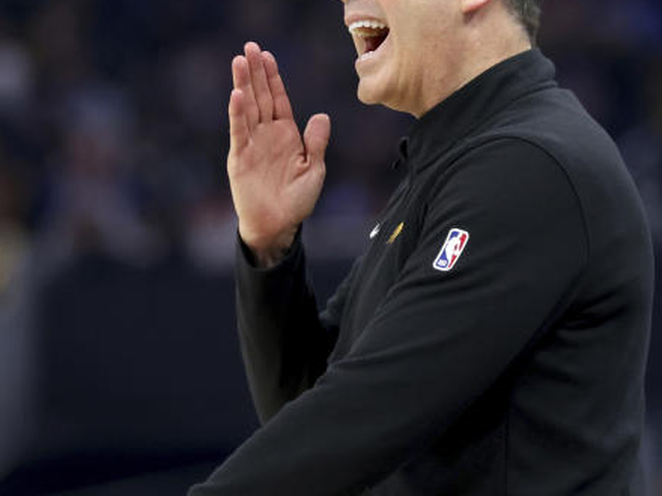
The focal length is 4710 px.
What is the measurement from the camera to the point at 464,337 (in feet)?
19.3

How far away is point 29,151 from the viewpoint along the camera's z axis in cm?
3009

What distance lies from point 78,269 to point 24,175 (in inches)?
115

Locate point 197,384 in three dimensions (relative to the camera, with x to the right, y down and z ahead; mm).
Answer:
(-763, 780, 27020)

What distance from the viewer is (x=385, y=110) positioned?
29.6 meters

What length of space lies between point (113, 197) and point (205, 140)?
61.1 inches

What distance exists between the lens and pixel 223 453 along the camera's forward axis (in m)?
26.4

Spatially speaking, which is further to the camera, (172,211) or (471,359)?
(172,211)

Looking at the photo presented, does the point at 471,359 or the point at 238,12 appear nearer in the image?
the point at 471,359

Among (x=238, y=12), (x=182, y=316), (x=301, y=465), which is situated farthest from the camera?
(x=238, y=12)

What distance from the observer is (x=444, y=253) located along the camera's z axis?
6.00 metres

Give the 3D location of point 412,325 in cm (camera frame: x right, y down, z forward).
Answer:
(10, 10, 590)

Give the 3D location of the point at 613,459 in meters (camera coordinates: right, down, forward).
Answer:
(0.36, 0.27, 6.07)

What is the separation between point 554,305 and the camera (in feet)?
19.7

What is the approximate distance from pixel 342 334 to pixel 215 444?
65.2ft

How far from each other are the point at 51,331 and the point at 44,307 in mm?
200

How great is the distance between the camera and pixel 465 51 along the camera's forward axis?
21.2 ft

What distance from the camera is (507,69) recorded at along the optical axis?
648 cm

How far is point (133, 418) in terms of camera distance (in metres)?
26.9

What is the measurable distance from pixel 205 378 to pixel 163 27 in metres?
6.39

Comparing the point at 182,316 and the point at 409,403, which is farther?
the point at 182,316

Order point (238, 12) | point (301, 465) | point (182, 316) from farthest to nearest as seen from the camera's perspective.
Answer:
1. point (238, 12)
2. point (182, 316)
3. point (301, 465)

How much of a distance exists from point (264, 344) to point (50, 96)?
80.5 ft
